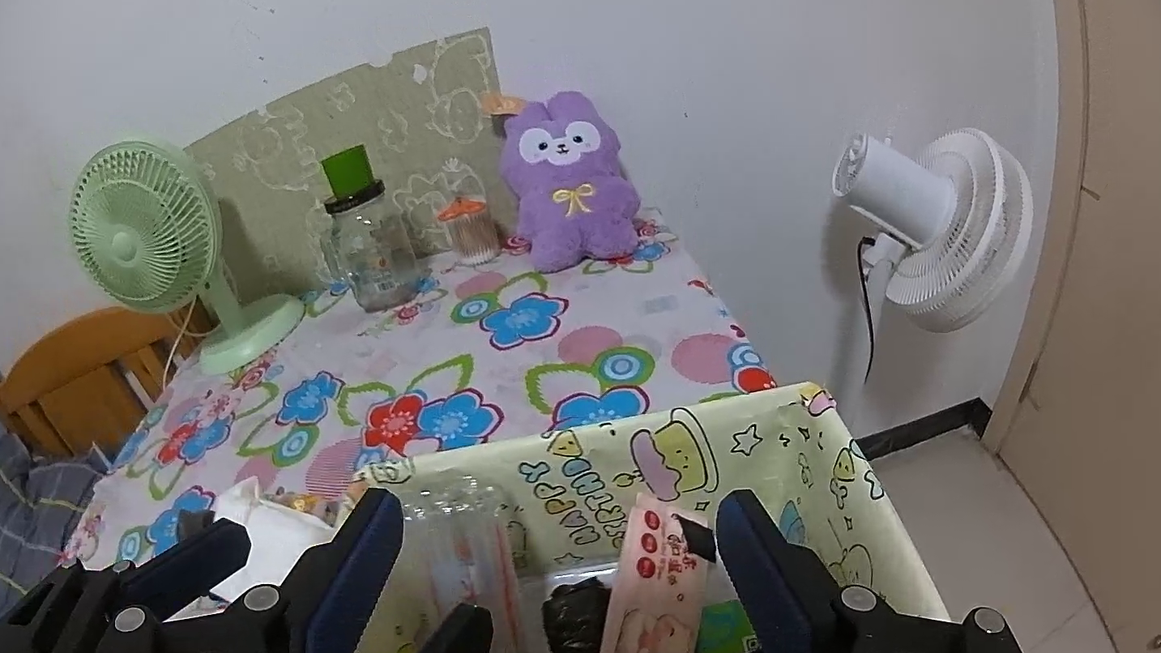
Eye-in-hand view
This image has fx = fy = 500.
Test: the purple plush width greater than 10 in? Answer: No
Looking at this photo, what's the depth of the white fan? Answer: Approx. 17.8 in
